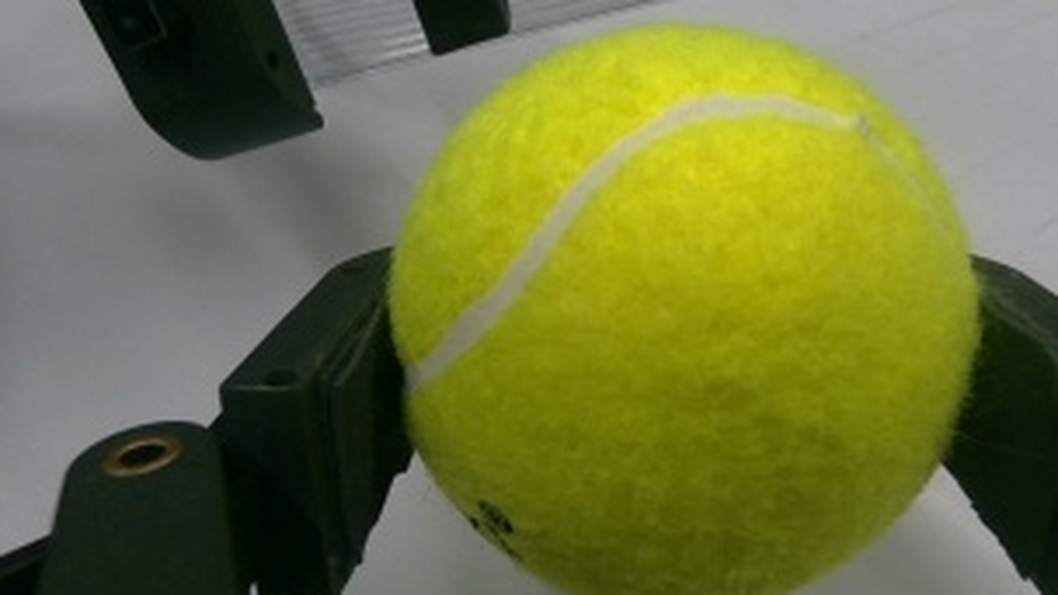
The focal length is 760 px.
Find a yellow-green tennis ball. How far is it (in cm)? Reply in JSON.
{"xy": [683, 314], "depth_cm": 5.1}
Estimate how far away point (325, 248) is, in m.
0.201
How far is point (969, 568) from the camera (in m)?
0.140
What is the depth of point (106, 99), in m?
0.255
